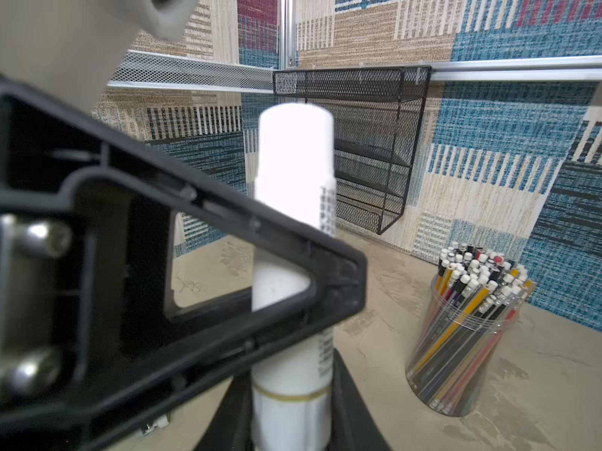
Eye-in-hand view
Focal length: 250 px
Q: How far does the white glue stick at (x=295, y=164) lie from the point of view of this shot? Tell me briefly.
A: That's 2.7 inches.
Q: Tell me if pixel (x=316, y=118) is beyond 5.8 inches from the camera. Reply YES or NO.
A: NO
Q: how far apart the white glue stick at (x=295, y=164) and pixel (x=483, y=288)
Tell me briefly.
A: Just about 10.2 inches.
